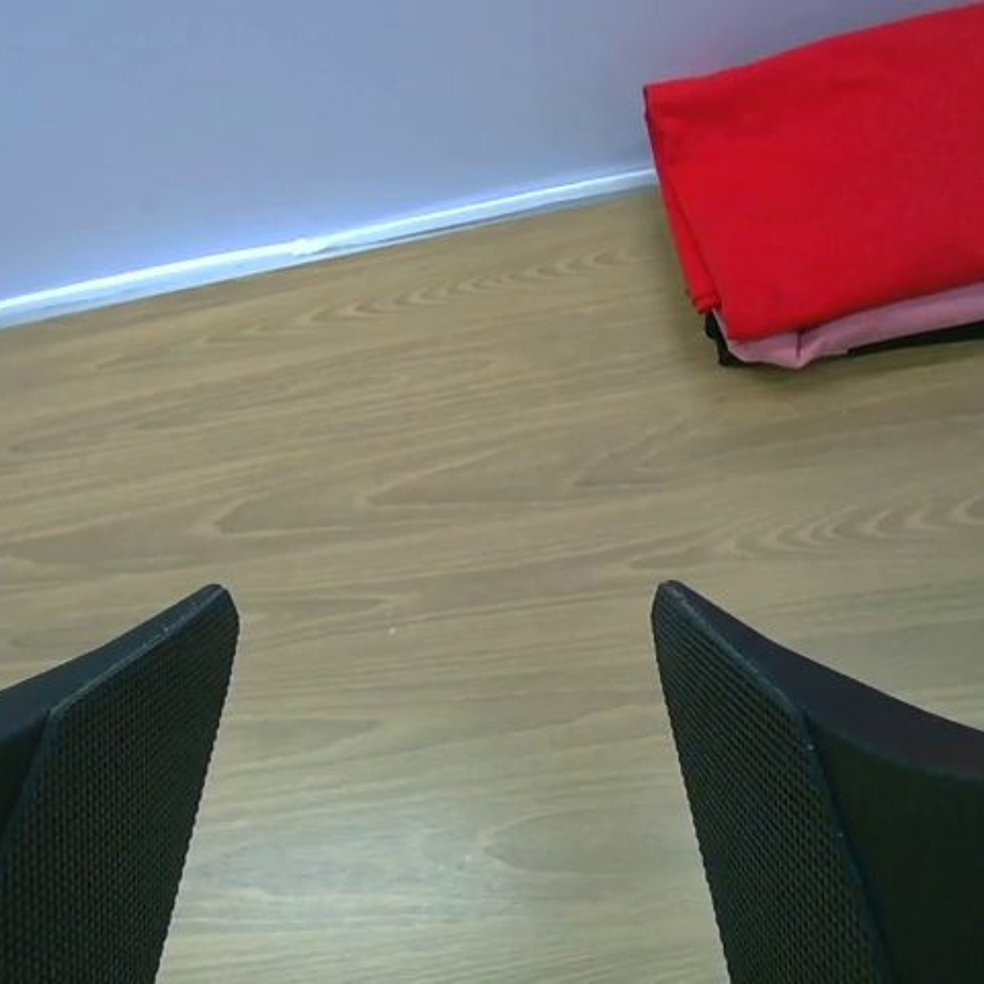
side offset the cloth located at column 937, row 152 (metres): 0.27 to the right
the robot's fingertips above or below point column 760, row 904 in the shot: above
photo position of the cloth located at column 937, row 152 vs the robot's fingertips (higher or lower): higher
